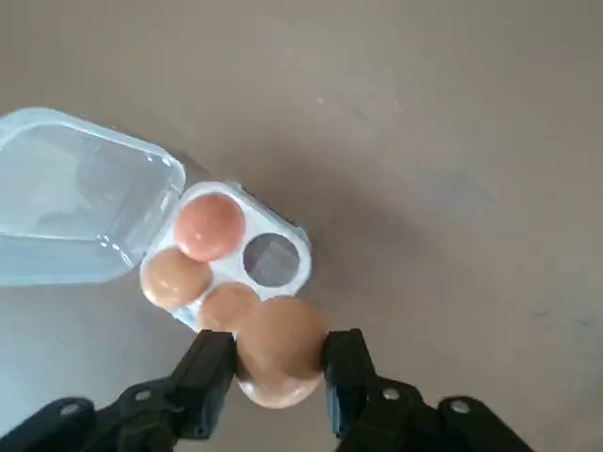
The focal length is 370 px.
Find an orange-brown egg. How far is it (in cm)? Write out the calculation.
Position in the image: (174, 280)
Edge pixels: (146, 265), (200, 294)
Size in the image = √((200 − 146)² + (294 − 265)²) = 61 px
Real size ≈ 4.0 cm
Distance from the camera = focal length × real size / size in the image = 370 × 4.0 / 61 = 24.3 cm
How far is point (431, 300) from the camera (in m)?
0.286
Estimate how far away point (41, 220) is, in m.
0.213
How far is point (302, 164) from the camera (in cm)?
26.7
